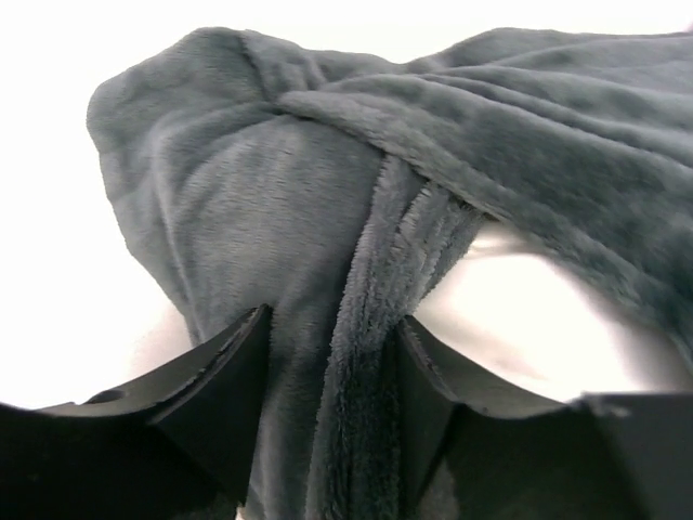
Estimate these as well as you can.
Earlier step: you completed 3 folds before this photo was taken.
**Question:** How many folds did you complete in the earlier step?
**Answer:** I completed 3 folds in the earlier step.

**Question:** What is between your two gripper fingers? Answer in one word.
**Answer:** Cloth

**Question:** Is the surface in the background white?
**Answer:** Yes, the surface in the background is white.

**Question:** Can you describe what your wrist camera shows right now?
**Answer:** A soft, fuzzy grey-green cloth lies in folds over a bright white surface. My two dark gripper fingers reach in from the bottom of the view, one on each side of a bunched part of the cloth.

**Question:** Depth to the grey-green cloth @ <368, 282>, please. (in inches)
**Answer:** 5.1 in

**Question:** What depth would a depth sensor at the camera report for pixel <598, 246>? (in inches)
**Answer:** 6.0 in

